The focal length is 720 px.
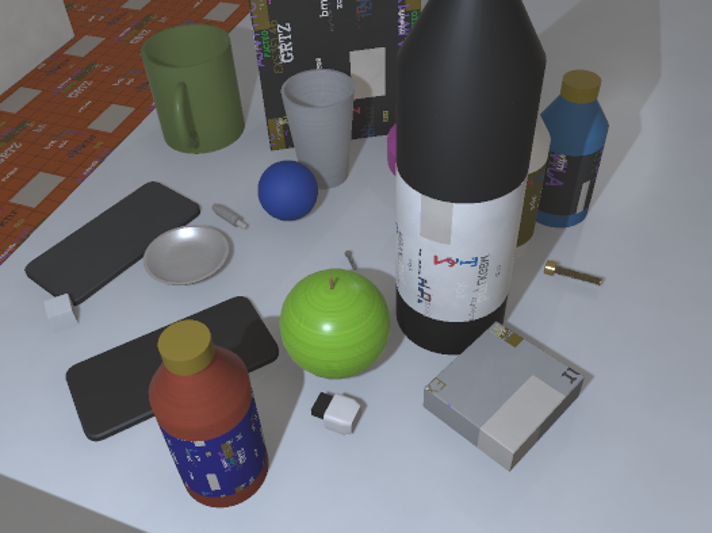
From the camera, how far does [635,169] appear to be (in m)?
0.722

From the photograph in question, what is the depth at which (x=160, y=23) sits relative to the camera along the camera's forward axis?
2392 mm

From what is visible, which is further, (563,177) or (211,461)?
(563,177)

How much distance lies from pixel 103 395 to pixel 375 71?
0.403 m

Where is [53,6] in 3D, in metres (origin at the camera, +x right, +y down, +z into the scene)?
(-0.945, -0.814, 2.231)

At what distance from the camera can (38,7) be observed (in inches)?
85.61

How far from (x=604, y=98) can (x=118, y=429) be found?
614mm

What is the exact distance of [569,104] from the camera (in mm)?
596

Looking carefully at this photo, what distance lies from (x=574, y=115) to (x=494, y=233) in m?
0.173

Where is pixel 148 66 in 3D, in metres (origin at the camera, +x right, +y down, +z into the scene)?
(-0.207, -0.199, 0.714)

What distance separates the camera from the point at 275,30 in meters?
0.675

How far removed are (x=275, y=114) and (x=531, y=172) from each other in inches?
11.26

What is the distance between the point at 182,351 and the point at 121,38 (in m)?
2.189

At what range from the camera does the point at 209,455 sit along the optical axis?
0.438 m

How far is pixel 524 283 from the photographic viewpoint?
621 mm

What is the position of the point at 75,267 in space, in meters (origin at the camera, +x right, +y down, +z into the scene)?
(-0.253, 0.001, 0.644)

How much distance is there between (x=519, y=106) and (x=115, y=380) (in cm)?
35.8

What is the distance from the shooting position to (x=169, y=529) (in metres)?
0.476

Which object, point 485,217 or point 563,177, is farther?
point 563,177

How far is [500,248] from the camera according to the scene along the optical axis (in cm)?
49.9
